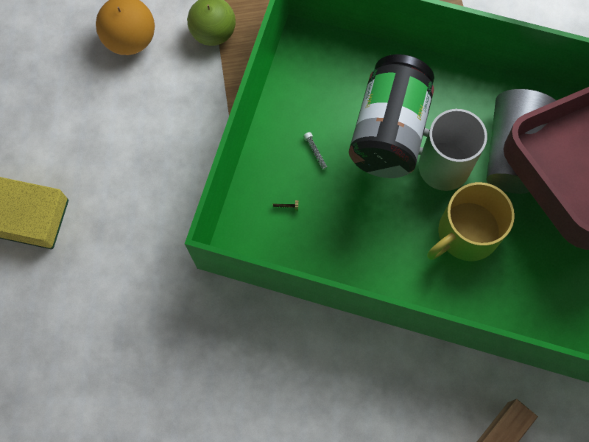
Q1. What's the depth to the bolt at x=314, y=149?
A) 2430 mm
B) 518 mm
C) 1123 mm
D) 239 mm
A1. C)

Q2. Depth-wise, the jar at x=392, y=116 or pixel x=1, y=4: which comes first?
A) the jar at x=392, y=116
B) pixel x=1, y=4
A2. A)

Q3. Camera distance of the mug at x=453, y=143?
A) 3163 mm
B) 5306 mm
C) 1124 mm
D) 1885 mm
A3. C)

